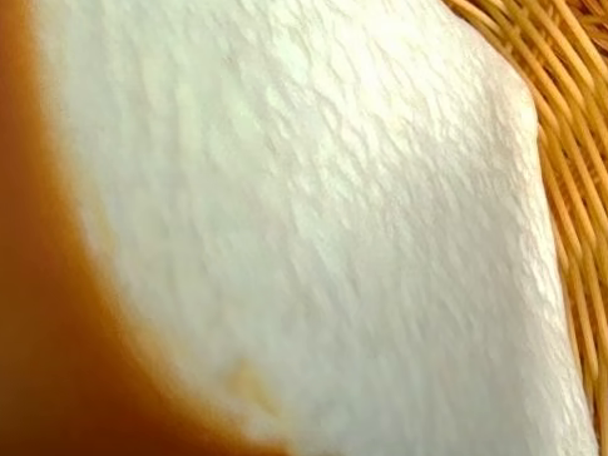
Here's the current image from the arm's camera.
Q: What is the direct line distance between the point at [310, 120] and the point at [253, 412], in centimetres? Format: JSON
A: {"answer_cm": 3.6}
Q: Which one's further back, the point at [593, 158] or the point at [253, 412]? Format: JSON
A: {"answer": "point at [593, 158]"}
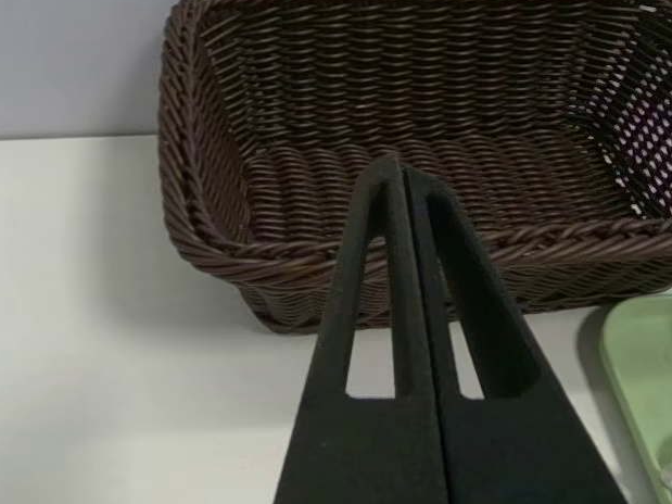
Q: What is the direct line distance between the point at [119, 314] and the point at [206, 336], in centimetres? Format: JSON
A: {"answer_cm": 4.8}
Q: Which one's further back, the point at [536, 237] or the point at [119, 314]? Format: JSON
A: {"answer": "point at [119, 314]"}
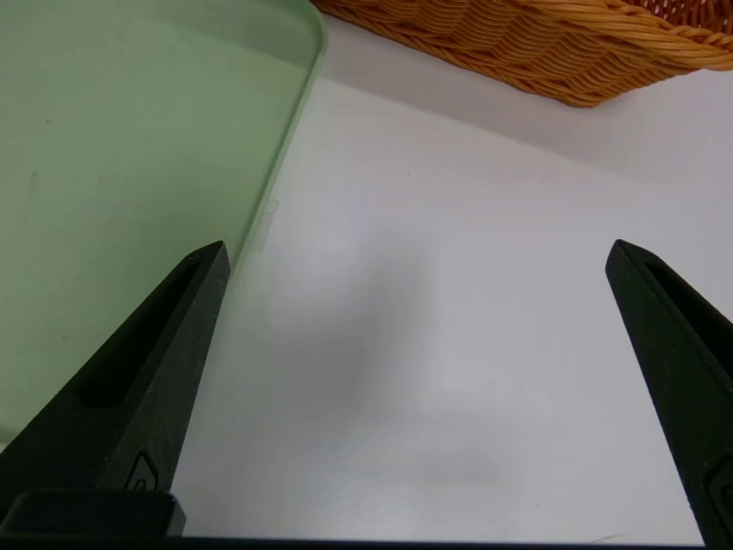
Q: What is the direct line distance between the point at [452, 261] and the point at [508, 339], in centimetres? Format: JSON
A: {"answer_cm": 4.9}
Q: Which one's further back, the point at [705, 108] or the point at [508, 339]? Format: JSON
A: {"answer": "point at [705, 108]"}
